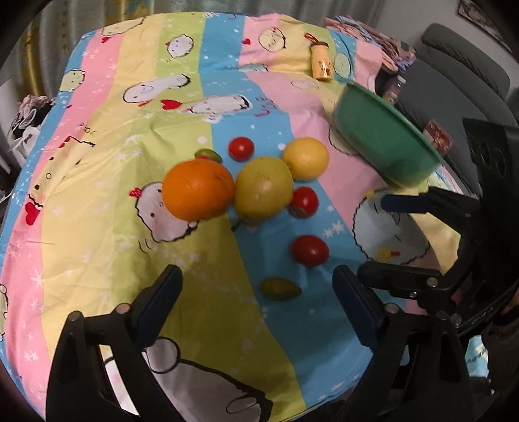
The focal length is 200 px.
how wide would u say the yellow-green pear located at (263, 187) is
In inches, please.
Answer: Approximately 2.1in.
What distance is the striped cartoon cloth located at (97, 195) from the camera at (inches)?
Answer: It's roughly 6.5in from the lens.
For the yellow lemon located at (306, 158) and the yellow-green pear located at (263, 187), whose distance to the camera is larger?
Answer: I think the yellow lemon.
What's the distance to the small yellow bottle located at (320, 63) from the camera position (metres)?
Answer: Around 0.471m.
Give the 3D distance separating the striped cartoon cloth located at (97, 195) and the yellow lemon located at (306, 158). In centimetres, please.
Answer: 23.6cm
